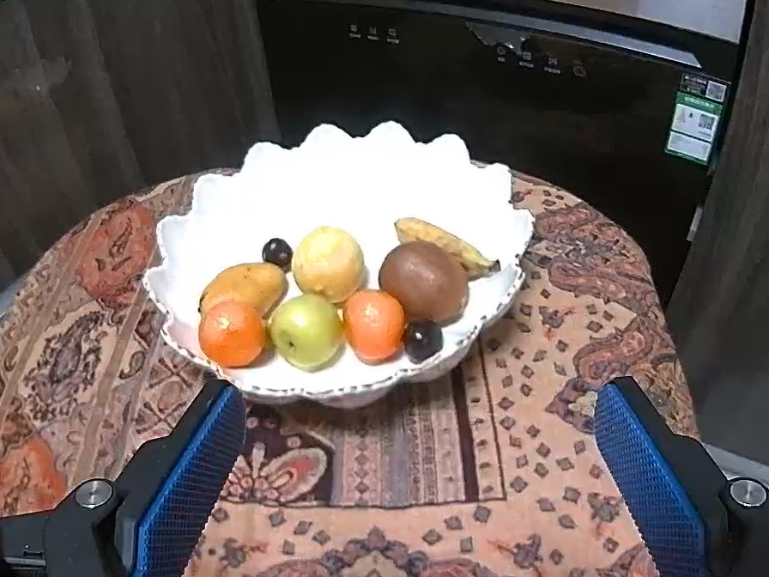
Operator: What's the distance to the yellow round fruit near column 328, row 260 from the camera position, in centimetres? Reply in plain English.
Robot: The camera is separated from the yellow round fruit near column 328, row 260 by 37.0 centimetres.
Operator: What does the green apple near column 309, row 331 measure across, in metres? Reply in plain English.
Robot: The real-world width of the green apple near column 309, row 331 is close to 0.051 metres.
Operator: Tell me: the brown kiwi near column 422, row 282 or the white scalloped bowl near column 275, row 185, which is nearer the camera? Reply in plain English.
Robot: Looking at the brown kiwi near column 422, row 282 and the white scalloped bowl near column 275, row 185, the camera sits closer to the brown kiwi.
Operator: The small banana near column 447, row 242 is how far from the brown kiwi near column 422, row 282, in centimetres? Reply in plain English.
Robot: The direct distance between the brown kiwi near column 422, row 282 and the small banana near column 447, row 242 works out to 5.2 centimetres.
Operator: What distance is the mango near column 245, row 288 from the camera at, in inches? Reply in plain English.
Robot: The estimated depth of the mango near column 245, row 288 from the camera is 14.5 inches.
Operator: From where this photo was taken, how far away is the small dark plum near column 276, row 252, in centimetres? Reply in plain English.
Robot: The small dark plum near column 276, row 252 has a depth from the camera of 41.6 centimetres.
